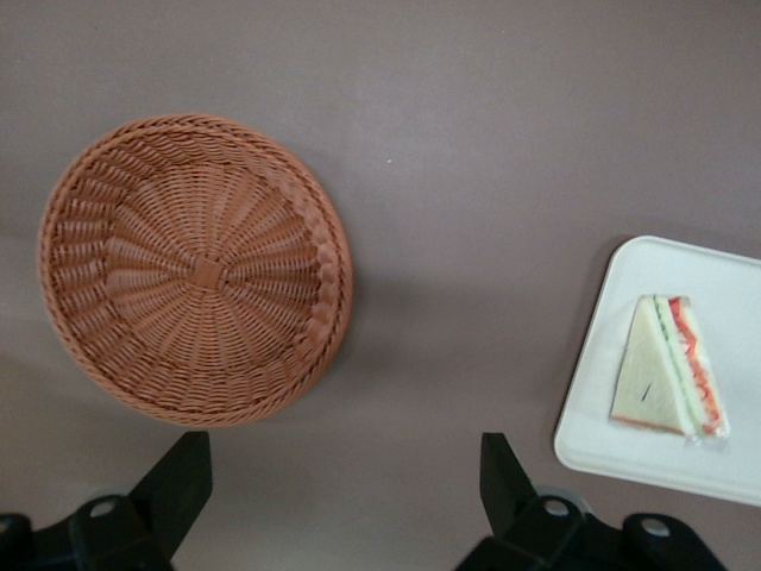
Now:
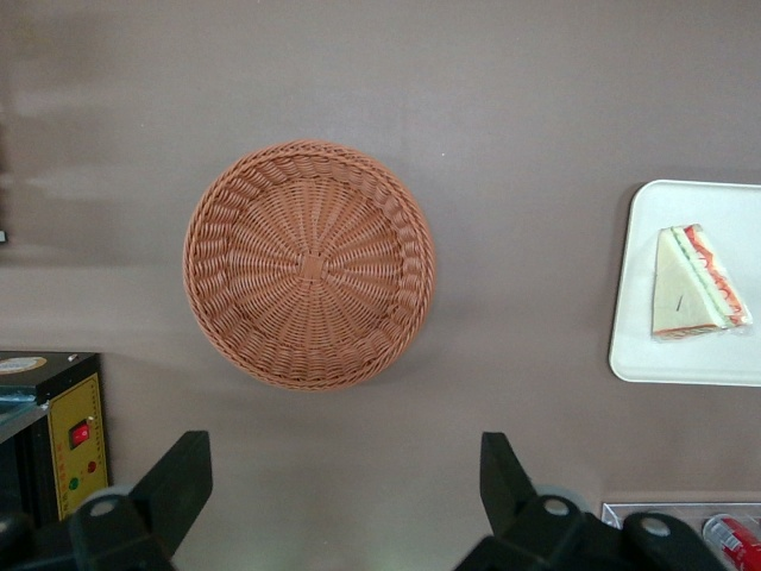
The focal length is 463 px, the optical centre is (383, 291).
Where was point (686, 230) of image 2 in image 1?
[671, 302]
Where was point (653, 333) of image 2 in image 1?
[611, 417]
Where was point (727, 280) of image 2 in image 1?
[708, 375]
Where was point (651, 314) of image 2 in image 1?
[612, 394]
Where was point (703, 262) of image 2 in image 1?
[683, 347]
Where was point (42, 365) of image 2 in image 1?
out of view
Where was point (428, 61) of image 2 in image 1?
[387, 41]
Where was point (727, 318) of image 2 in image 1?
[699, 425]
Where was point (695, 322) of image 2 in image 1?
[660, 421]
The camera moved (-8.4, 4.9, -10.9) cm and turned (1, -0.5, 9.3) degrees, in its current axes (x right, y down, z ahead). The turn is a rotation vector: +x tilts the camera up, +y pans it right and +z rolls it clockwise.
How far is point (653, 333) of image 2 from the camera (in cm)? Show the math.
In image 1: (611, 417)
Lens distortion: small
Corrected for the turn = (611, 417) rotated by (-1, 0.5, -9.3) degrees = (635, 387)
Disparity in y = 387 − 333 = 54 px
Pixels from centre = 387 − 291 = 96 px
Depth = (focal length × move down − pixels from centre × move ahead) ÷ disparity = (463 × 4.9 − 96 × (-10.9)) ÷ 54 = (2268.7 − (-1046.4)) ÷ 54 = 3315.1 ÷ 54 = 61.4 cm
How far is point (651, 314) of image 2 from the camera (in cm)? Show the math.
In image 1: (612, 394)
Lens distortion: small
Corrected for the turn = (612, 394) rotated by (-1, 0.5, -9.3) degrees = (632, 364)
Disparity in y = 364 − 314 = 50 px
Pixels from centre = 364 − 291 = 73 px
Depth = (focal length × move down − pixels from centre × move ahead) ÷ disparity = (463 × 4.9 − 73 × (-10.9)) ÷ 50 = (2268.7 − (-795.7)) ÷ 50 = 3064.4 ÷ 50 = 61.3 cm
